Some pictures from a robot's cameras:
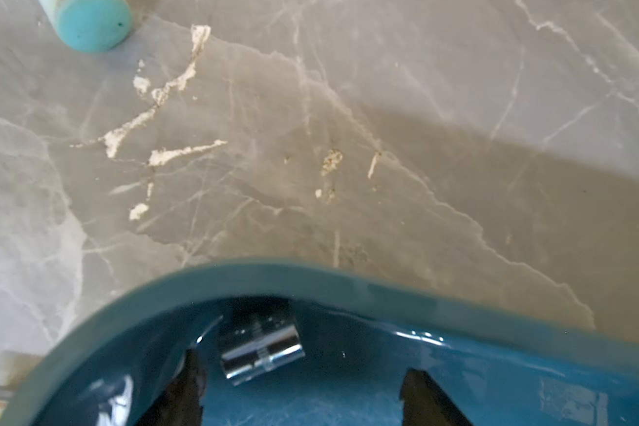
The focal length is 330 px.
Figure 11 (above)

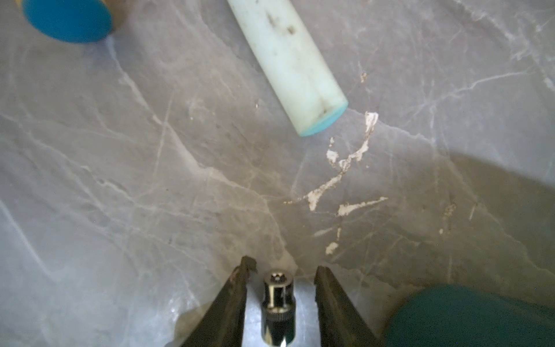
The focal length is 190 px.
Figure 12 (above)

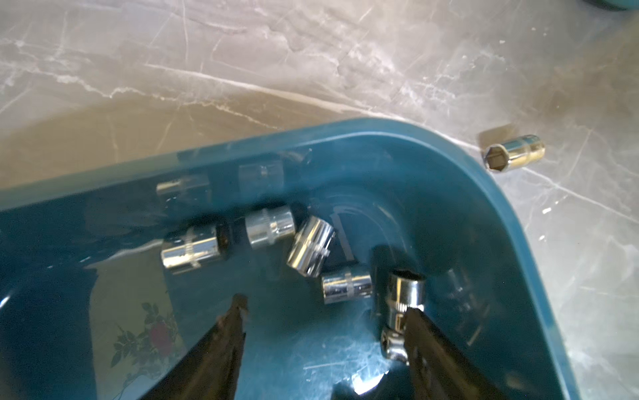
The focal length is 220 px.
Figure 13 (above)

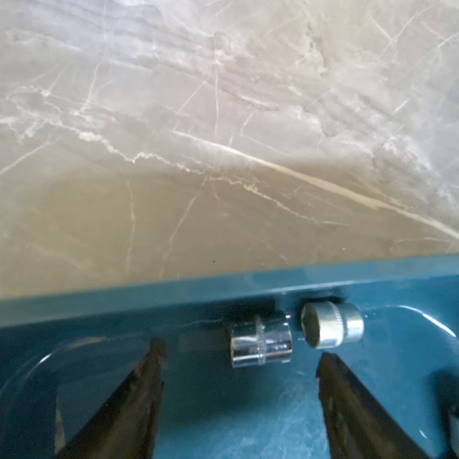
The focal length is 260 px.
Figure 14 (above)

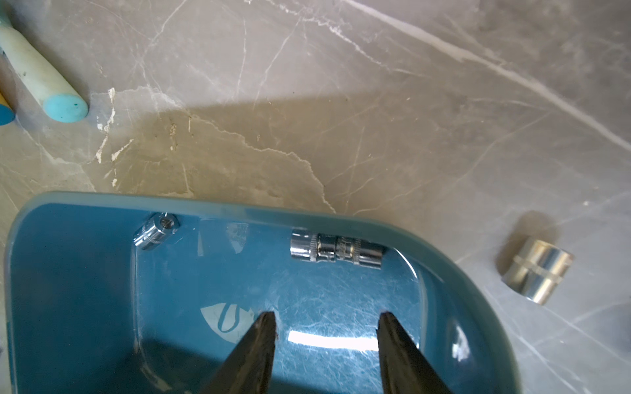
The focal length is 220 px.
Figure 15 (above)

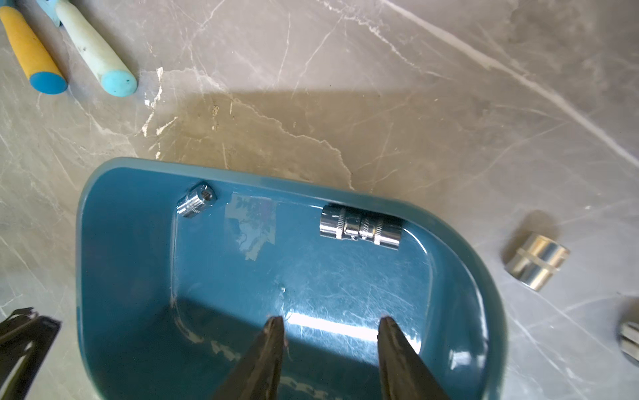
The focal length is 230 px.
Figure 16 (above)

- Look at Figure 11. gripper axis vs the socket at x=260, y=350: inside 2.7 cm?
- Yep.
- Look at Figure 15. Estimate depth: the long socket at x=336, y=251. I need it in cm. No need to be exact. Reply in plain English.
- Approximately 12 cm.
